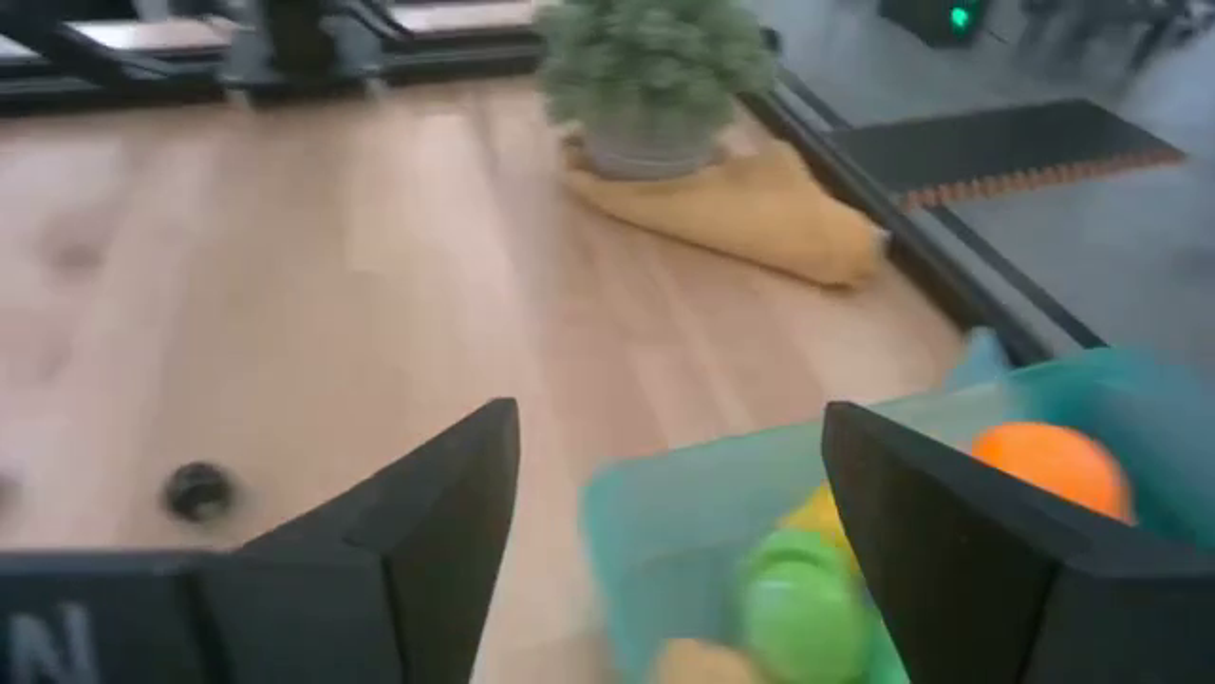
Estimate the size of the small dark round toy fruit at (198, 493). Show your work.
Actual size ≈ 2.4 cm
Edge pixels: (198, 462), (198, 521)
Size in the image = 521 − 462 = 59 px
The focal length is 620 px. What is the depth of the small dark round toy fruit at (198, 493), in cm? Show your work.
Depth = focal length × actual size ÷ size in the image = 620 × 2.4 ÷ 59 = 25.2 cm
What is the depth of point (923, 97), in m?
2.562
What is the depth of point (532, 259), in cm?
38.8
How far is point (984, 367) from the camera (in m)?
0.318
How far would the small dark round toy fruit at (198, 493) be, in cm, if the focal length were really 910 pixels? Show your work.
Depth = focal length × actual size ÷ size in the image = 910 × 2.4 ÷ 59 = 37.0 cm
